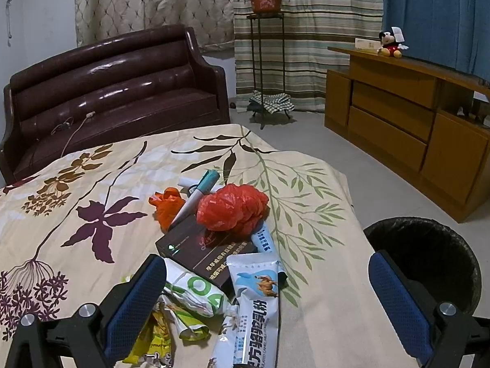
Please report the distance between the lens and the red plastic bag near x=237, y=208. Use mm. roughly 225mm
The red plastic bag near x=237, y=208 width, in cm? roughly 4.5cm
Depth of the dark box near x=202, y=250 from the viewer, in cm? roughly 22.1cm
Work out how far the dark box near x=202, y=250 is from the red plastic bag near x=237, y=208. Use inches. roughly 2.0in
